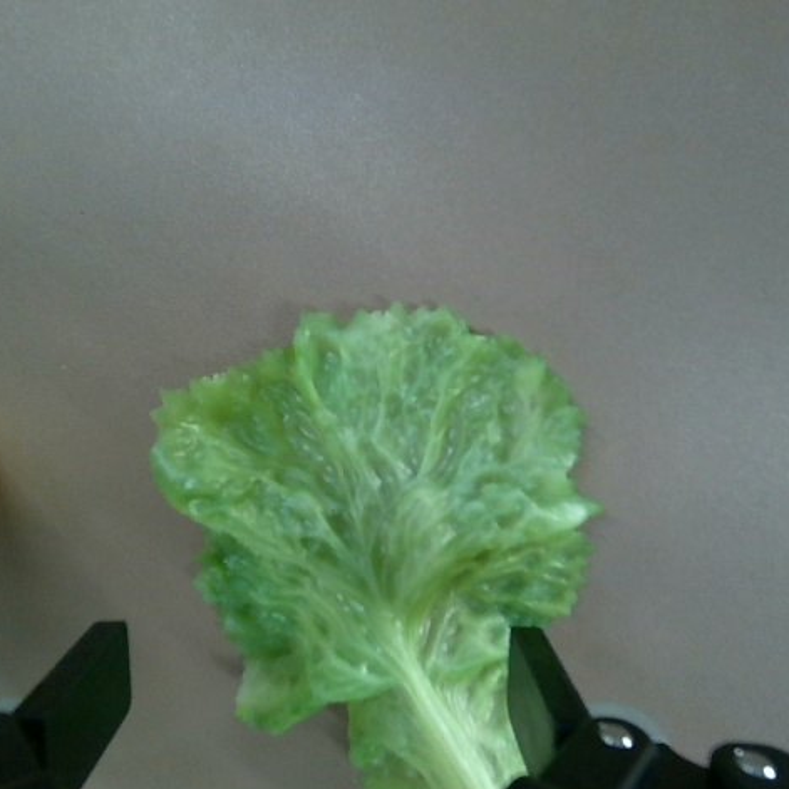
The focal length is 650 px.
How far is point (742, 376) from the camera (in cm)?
16.8
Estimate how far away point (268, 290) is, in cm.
18.4
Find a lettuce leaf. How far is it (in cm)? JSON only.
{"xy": [369, 473], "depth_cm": 16.9}
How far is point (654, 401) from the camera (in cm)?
17.2
